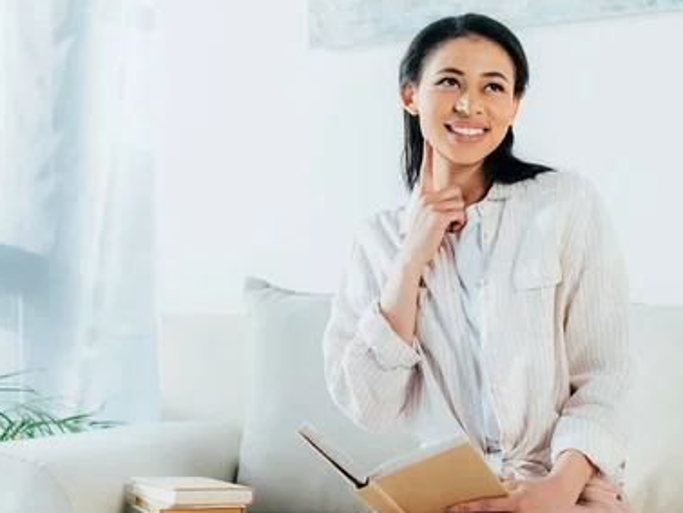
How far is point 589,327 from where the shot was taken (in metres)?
1.75

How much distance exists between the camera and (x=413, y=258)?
1.76 meters

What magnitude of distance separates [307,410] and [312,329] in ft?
0.52

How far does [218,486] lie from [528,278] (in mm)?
644

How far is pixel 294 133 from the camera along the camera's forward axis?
115 inches

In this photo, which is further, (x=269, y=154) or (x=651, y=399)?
(x=269, y=154)

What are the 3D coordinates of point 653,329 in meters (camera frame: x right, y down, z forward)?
(0.53, 0.12, 2.16)

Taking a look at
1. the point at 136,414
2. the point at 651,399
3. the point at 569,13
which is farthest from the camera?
the point at 136,414

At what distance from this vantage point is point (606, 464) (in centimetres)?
167

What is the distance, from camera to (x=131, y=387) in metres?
3.14

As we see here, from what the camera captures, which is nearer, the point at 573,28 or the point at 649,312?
the point at 649,312

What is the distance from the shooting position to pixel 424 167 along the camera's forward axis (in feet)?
6.26

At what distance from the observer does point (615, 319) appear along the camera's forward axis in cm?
174

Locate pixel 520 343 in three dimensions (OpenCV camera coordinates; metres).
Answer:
(0.24, 0.12, 1.73)

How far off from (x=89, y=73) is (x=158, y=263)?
506 millimetres

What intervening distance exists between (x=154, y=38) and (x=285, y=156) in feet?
1.55

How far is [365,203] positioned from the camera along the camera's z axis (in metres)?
2.85

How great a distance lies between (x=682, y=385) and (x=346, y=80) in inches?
44.5

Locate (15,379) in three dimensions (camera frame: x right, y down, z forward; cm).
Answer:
(-79, 30, 316)

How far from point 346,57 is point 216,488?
117 centimetres

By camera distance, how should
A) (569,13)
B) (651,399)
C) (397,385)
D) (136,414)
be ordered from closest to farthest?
(397,385) → (651,399) → (569,13) → (136,414)

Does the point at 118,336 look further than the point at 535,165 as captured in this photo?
Yes

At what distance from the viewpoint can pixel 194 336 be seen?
2.68 m
